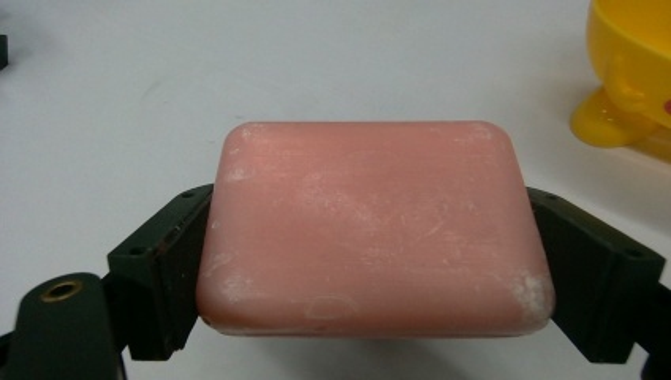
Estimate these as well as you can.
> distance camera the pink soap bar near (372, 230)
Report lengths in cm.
7.3
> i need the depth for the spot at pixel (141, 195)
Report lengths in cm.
18.4
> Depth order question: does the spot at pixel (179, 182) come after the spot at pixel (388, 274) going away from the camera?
Yes.
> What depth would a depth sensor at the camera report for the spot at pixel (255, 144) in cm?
8.6
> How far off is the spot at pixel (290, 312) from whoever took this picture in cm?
6.7
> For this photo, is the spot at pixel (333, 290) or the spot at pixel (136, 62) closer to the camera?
spot at pixel (333, 290)
